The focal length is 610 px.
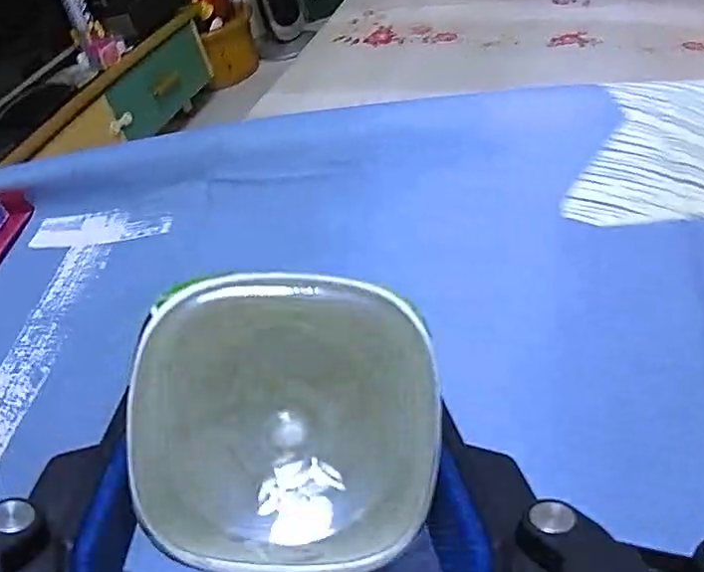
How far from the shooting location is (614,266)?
25.8 cm

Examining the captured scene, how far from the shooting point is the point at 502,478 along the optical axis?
0.090 metres

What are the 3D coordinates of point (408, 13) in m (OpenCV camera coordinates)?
(0.210, -0.918, 1.927)

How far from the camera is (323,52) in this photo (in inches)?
70.97

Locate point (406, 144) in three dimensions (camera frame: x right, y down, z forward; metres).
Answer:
(0.031, -0.078, 0.335)

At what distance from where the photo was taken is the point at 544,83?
139.2 centimetres

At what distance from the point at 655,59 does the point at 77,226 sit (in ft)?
4.949

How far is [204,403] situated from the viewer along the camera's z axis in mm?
89

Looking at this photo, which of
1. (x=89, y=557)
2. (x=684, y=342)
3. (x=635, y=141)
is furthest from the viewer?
(x=635, y=141)

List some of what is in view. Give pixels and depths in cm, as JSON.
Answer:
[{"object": "blue cloth", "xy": [536, 293], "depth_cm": 25.9}]

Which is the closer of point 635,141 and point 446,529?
point 446,529

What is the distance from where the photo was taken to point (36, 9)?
161.0cm

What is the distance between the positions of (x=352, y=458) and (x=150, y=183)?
1.089 ft

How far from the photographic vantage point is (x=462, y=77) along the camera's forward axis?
1.493 metres

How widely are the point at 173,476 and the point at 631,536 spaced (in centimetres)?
16.3

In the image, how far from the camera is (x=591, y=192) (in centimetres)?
28.7

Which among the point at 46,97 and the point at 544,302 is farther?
the point at 46,97

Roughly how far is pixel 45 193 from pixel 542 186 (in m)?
0.339
